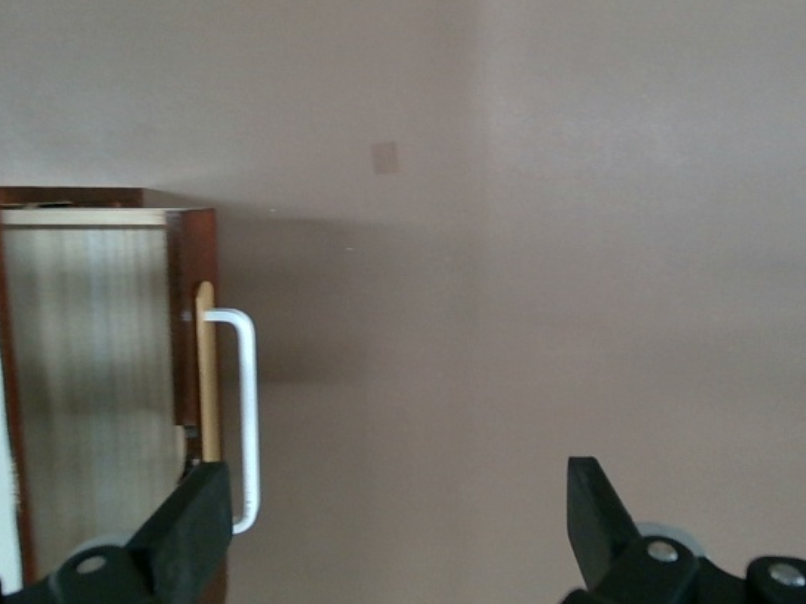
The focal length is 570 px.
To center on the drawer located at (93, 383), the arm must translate left.
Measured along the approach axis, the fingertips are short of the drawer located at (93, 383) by 251 millimetres.
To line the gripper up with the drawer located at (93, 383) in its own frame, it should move 242 millimetres to the left and 83 millimetres down.
